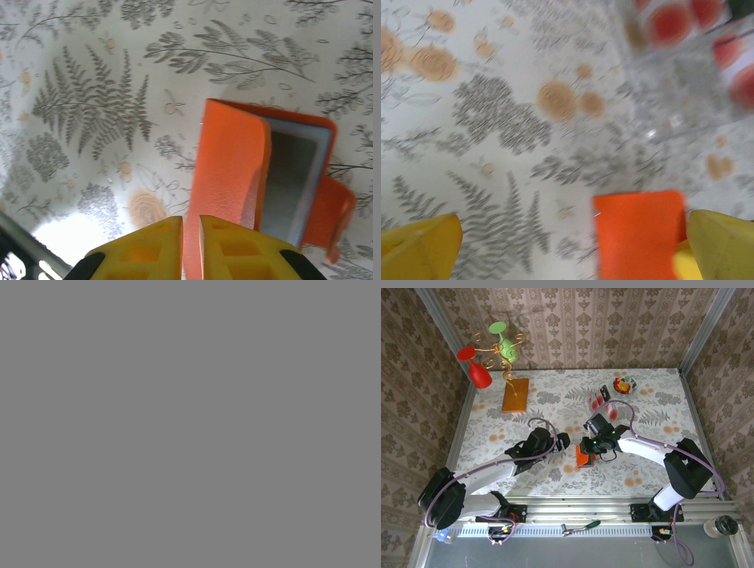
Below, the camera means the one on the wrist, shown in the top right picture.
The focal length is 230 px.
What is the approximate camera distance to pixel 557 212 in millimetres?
194

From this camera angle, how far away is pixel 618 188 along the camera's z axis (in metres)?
0.233

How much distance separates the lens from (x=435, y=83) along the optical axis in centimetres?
17.0

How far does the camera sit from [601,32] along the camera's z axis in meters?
0.278

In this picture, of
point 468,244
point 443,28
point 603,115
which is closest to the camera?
point 468,244

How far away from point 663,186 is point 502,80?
213 millimetres

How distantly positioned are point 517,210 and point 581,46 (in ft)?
0.616

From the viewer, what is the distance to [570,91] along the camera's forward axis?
233 millimetres

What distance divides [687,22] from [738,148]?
24.7 cm

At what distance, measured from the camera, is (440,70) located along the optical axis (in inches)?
6.84

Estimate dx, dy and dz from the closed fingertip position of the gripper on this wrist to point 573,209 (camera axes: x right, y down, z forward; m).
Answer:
(0.002, 0.027, 0.109)

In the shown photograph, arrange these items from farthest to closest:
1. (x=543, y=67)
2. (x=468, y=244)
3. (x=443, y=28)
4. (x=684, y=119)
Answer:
1. (x=684, y=119)
2. (x=543, y=67)
3. (x=443, y=28)
4. (x=468, y=244)

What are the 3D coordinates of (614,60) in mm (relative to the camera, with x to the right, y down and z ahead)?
(54, -98, 278)

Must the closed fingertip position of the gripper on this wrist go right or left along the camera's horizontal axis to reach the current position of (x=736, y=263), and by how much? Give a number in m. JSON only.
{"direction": "right", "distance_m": 0.048}

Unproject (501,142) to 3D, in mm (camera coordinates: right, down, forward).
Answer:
(-55, 1, 184)

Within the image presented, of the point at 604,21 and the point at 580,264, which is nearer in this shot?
the point at 580,264

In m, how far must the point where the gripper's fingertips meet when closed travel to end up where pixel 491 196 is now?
0.098

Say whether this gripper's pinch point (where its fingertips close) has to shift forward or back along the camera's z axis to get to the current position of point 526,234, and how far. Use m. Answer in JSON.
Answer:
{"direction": "forward", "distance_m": 0.083}

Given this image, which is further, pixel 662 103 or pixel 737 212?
pixel 737 212

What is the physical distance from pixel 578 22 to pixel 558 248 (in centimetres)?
23.9

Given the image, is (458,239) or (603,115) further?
(603,115)

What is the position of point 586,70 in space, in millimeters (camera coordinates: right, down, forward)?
(19, -78, 251)

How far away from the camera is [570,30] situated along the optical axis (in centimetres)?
25.3

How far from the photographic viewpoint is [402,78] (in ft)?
0.525

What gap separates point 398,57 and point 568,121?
5.58 inches

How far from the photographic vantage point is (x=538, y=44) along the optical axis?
0.226m

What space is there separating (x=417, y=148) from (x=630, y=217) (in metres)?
0.182
